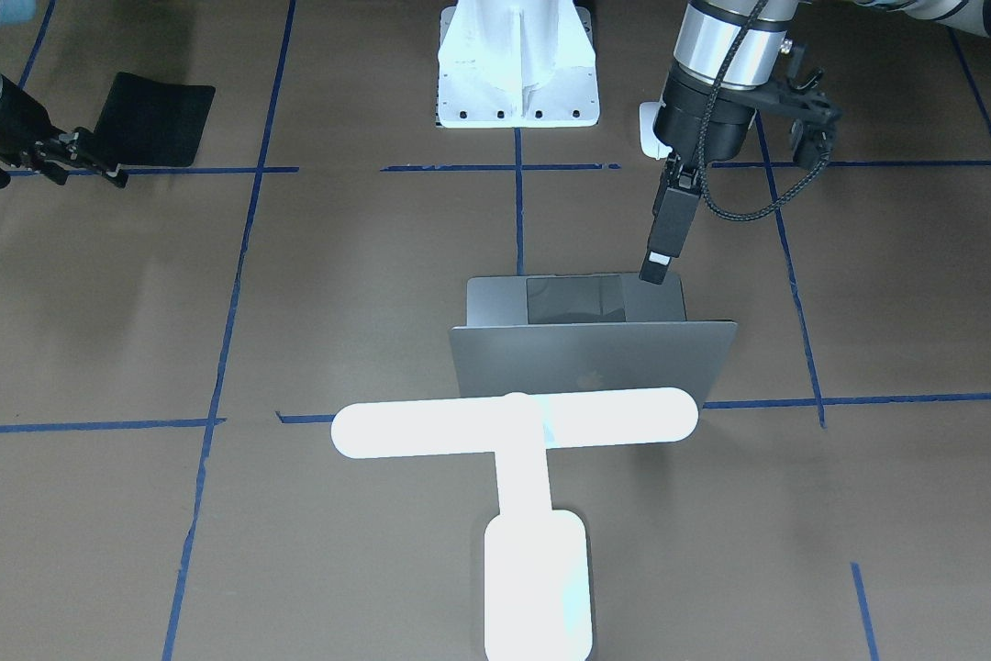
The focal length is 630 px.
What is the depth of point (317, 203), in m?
0.96
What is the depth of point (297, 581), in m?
0.74
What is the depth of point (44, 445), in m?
0.79
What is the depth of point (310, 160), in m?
0.98
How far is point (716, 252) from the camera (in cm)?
95.3
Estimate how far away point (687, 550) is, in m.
0.77
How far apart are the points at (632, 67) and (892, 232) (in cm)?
50.6
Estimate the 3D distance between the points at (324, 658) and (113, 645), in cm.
23.3
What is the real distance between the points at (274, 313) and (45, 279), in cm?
32.4
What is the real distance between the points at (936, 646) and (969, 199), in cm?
67.7
